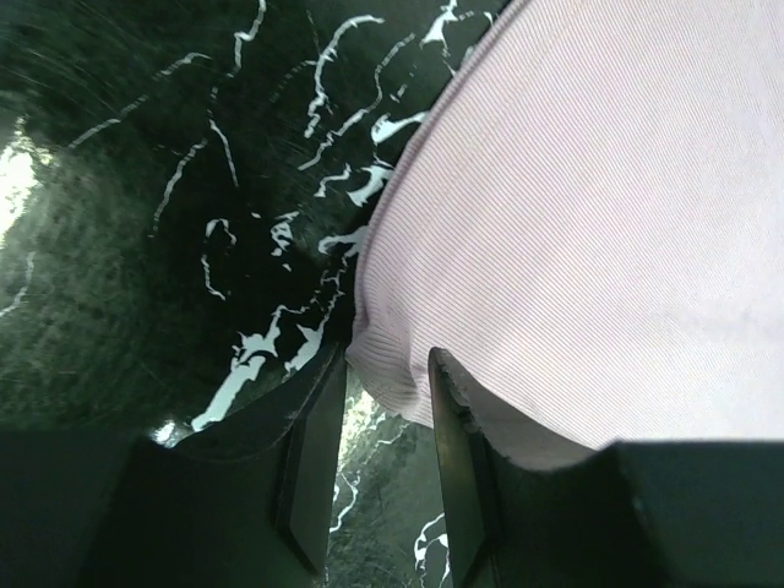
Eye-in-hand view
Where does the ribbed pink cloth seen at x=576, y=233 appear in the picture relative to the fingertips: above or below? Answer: Above.
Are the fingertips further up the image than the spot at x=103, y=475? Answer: Yes.
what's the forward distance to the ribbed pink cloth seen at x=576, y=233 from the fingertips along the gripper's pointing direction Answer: 6.1 centimeters.
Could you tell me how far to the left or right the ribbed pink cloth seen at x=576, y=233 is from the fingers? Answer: Right by 7.4 centimeters.
